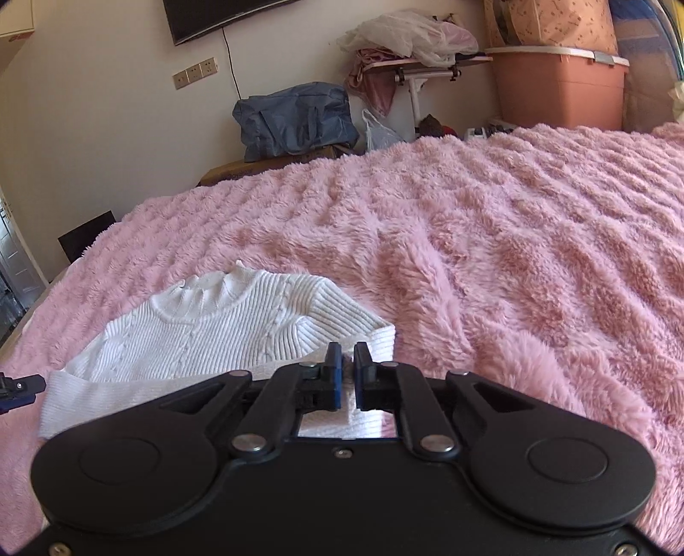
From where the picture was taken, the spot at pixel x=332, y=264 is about 349 mm away.
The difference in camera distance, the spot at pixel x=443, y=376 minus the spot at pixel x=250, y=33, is -973 mm.
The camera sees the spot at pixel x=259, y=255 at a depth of 406 mm.
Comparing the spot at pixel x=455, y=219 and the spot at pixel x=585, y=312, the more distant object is the spot at pixel x=455, y=219.
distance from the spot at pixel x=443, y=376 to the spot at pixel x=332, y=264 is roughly 180 mm
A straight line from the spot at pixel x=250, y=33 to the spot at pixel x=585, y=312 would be 1697 mm long.
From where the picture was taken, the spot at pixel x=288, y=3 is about 1070 mm away.
